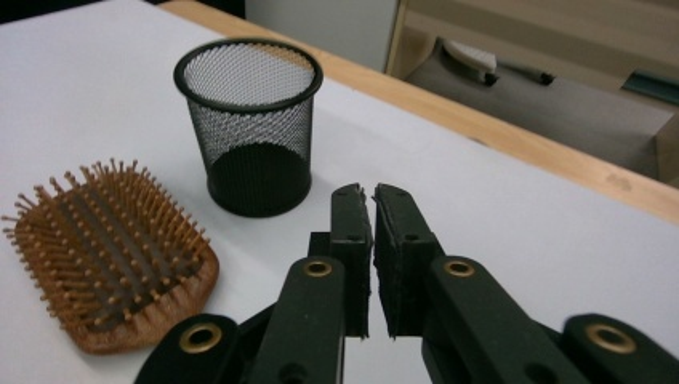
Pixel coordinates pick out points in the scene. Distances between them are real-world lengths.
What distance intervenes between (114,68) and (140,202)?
0.25m

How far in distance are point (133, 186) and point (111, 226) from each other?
37 mm

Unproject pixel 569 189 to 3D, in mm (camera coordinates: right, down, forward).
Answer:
(213, -2, 319)

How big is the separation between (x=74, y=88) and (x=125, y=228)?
238 mm

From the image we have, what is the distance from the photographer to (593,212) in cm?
30.1

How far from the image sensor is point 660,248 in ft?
0.91

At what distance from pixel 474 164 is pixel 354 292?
288mm

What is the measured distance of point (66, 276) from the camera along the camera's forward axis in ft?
0.60

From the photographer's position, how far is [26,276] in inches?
8.27

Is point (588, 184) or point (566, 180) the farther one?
point (588, 184)

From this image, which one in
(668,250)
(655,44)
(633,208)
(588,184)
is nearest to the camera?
(668,250)

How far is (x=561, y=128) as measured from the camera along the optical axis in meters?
1.55

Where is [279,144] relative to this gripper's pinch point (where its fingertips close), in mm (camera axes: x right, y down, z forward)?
(-46, -36, 107)

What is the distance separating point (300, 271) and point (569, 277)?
0.26 m

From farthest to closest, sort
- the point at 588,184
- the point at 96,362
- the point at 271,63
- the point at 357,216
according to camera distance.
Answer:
the point at 588,184
the point at 271,63
the point at 96,362
the point at 357,216

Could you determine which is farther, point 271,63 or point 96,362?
point 271,63

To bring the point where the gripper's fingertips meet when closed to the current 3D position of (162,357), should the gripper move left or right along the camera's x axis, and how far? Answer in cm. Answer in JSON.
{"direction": "left", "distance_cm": 3.5}

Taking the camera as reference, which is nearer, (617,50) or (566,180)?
(566,180)

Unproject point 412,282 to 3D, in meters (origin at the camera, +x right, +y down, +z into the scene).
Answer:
(0.016, 0.020, 0.076)

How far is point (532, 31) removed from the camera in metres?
1.16

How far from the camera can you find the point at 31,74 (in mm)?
357

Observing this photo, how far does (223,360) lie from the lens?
0.166 feet

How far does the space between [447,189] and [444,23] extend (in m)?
1.22

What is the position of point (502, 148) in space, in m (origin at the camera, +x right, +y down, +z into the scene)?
(0.183, -0.049, 0.389)

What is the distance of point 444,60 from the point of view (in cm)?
192.8

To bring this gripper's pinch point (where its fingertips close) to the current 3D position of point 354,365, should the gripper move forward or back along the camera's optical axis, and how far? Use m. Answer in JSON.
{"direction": "forward", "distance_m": 0.082}

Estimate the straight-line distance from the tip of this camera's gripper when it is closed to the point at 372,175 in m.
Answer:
0.20
